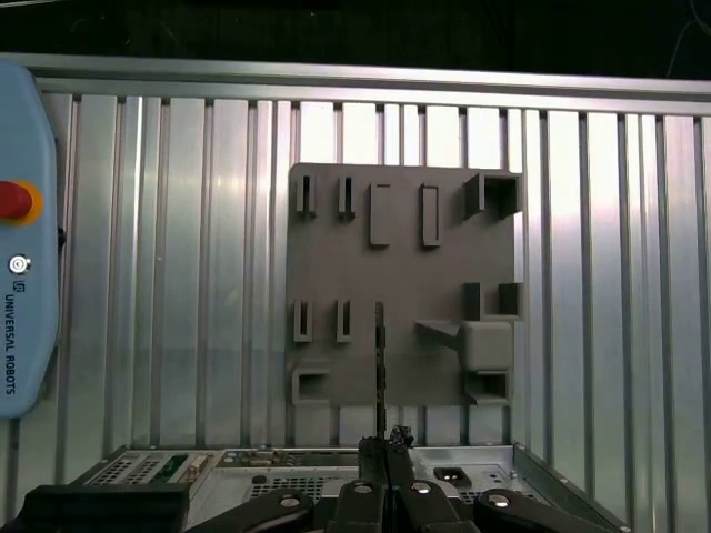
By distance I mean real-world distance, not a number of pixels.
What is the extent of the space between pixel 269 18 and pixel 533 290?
45.15 inches

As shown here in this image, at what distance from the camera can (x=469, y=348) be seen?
0.26 meters

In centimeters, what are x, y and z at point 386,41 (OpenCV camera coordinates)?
(8.5, -64.5, 122.5)

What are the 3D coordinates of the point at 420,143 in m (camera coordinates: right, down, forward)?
(0.062, -0.122, 0.418)

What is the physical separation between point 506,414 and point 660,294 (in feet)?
0.63

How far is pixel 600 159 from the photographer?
0.42 m

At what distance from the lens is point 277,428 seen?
0.39 meters

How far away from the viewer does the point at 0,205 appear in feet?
1.09

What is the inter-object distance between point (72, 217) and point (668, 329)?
56.5 centimetres

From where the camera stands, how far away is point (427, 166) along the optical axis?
1.355 feet

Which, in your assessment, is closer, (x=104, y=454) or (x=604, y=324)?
(x=104, y=454)

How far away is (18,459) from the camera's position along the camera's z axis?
1.234 ft

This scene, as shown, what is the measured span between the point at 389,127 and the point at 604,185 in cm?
21.7

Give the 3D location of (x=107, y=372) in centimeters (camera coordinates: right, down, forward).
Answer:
(-22.0, 8.9, 38.5)

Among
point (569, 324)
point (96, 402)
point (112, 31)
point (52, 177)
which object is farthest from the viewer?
point (112, 31)

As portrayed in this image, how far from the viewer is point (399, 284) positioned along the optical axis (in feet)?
1.31

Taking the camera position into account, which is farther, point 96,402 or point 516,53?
point 516,53

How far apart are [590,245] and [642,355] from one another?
11.6 centimetres

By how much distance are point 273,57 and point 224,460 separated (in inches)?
44.71

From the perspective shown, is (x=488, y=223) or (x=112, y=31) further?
(x=112, y=31)

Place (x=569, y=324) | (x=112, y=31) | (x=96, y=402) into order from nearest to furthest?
(x=96, y=402), (x=569, y=324), (x=112, y=31)

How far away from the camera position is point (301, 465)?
34.6cm

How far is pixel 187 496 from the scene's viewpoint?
0.858 feet
